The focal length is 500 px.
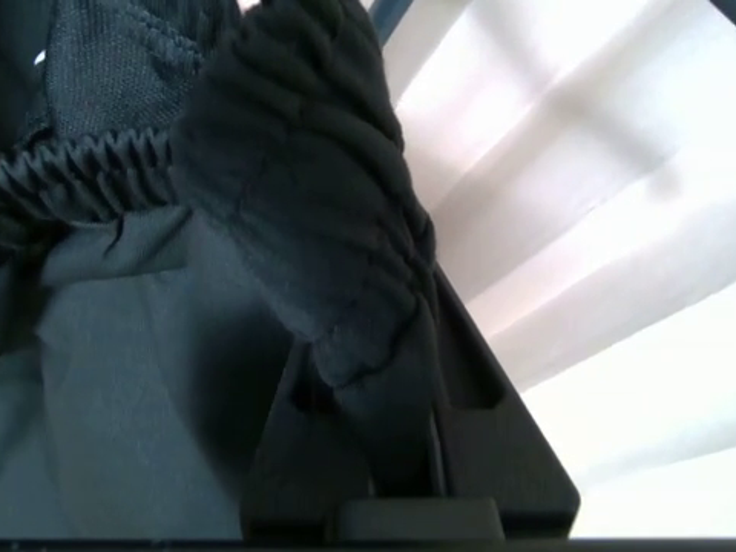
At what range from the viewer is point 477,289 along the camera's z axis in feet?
2.21

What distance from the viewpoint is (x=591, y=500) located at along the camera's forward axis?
0.80 meters

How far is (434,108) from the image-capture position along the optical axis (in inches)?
21.95

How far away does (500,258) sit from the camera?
63.3cm

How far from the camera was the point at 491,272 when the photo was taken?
65.4 cm

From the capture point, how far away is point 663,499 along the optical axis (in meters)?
0.72

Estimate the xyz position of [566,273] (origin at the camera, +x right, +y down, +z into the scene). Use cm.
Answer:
(23.5, -0.3, 60.1)

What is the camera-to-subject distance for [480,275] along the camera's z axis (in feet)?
2.18

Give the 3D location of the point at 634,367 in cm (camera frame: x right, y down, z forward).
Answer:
(32.5, 11.2, 62.0)

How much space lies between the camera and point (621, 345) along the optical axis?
2.013ft

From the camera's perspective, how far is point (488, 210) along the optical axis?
60.7 cm

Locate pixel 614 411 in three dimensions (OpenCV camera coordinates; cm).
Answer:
(33.0, 18.3, 67.9)
